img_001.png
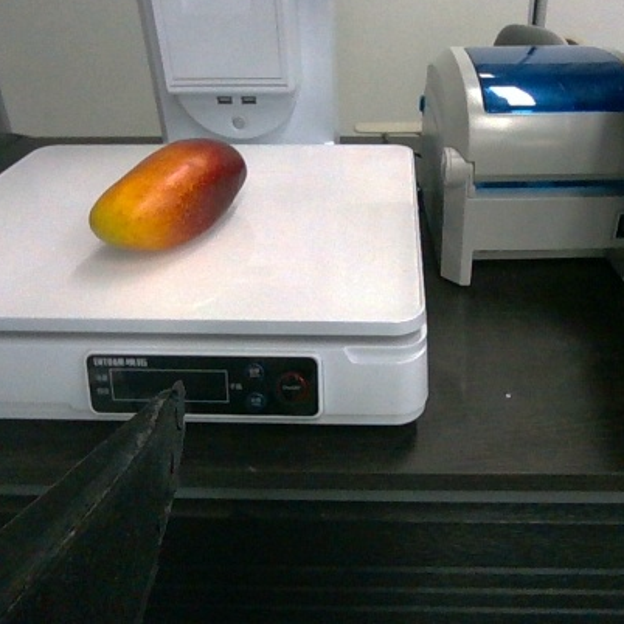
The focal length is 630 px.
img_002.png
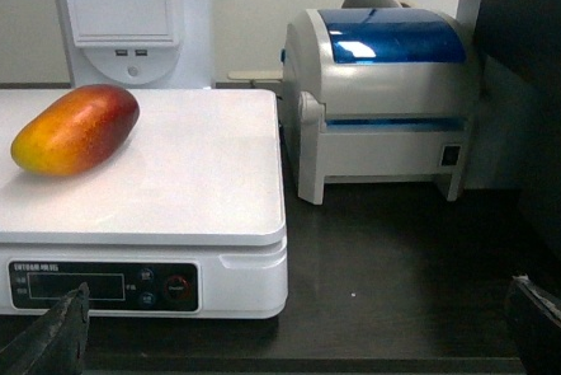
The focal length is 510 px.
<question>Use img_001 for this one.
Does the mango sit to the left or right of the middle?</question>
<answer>left</answer>
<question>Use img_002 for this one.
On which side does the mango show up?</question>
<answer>left</answer>
